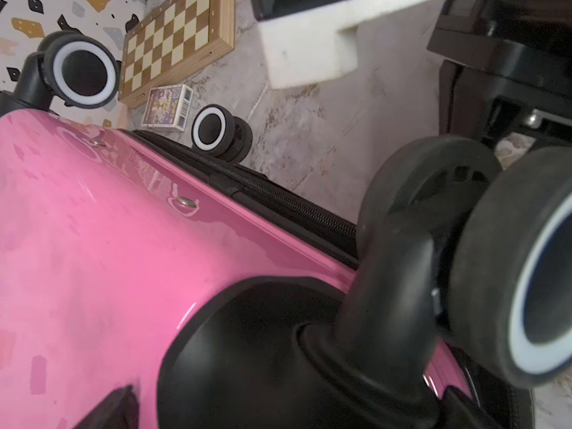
How far away from the viewer does the small printed box near (x=167, y=109) sit? [m] No need to be exact.
around 0.49 m

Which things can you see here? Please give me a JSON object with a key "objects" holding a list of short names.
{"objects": ["pink suitcase", "black suitcase wheels", "checkered wooden board", "small printed box", "white block-like piece", "black mechanical part", "marble-look floor"]}

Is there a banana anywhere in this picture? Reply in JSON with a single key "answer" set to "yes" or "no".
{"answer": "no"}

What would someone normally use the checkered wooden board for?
It is normally used for playing board games such as chess or checkers.

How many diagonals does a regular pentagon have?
A regular pentagon has five diagonals.

What's the as-the-crow-flies distance from the point at (x=118, y=250) to the small printed box near (x=167, y=109)? [m] No need to be exact.
around 0.41 m

Need to know if the point at (x=242, y=83) is further from the camera than the point at (x=520, y=118). Write 1 for yes and 0 for no.
1

